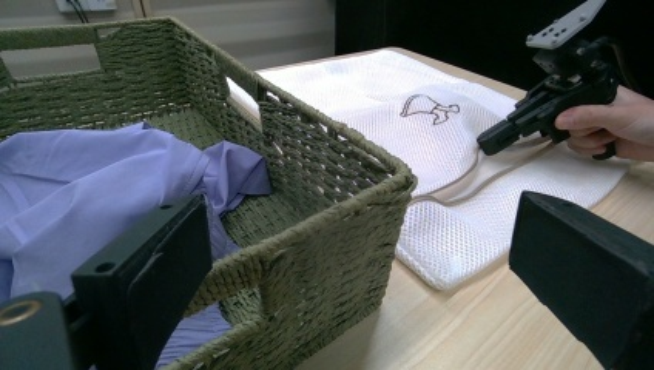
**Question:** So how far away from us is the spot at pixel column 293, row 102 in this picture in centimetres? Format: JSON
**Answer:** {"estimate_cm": 22.4}

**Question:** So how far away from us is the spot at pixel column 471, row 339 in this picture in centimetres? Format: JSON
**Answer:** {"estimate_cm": 22.4}

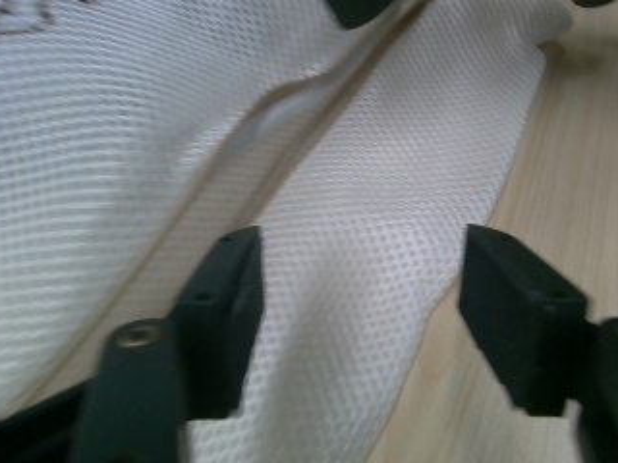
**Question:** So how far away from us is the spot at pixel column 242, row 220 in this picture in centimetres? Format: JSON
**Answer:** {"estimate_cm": 16.9}

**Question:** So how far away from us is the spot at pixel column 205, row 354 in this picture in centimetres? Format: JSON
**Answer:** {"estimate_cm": 7.2}

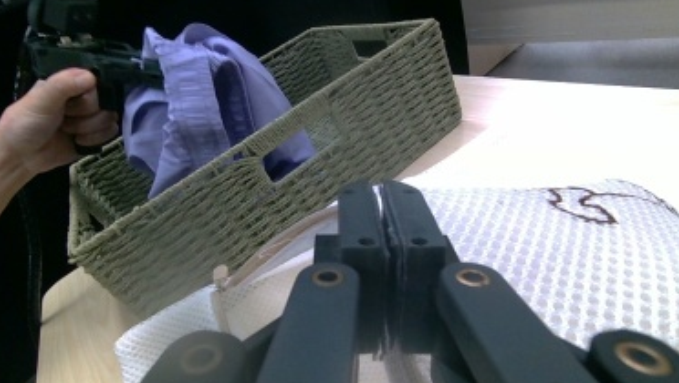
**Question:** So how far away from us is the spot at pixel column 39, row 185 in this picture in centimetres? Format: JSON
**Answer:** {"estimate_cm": 101.1}

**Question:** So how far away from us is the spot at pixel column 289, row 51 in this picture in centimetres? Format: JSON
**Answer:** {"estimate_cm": 58.2}

